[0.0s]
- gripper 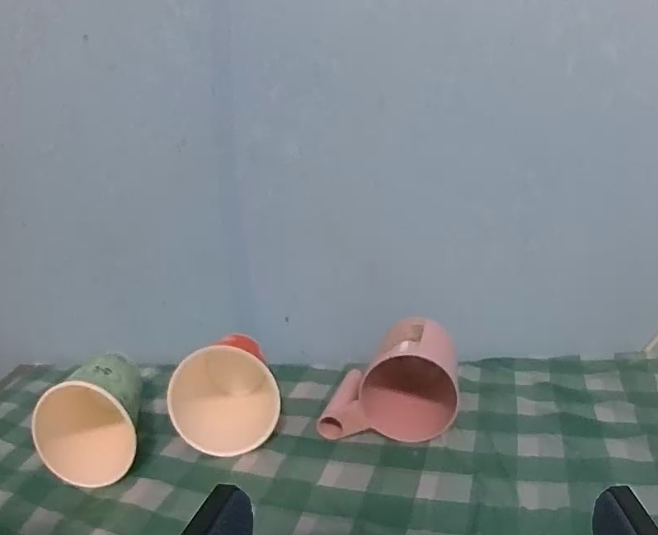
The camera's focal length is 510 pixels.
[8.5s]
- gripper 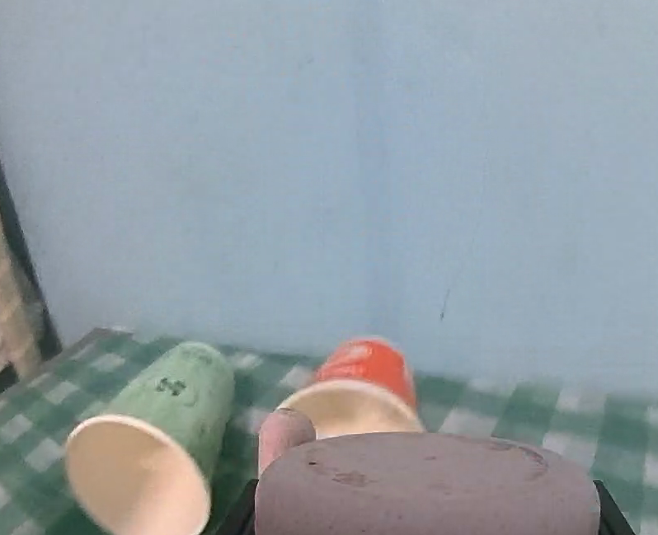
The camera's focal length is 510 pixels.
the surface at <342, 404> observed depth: 24.6 cm.
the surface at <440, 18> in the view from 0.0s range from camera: 42.3 cm.
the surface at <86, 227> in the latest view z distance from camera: 53.9 cm.
